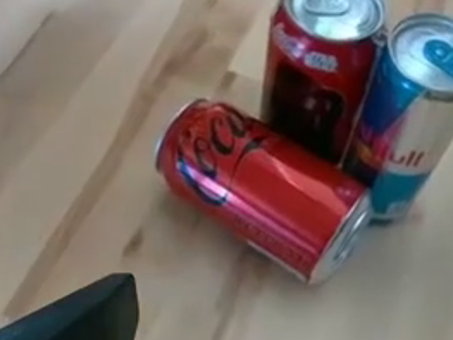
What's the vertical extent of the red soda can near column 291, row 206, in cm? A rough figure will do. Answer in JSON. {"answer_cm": 7}
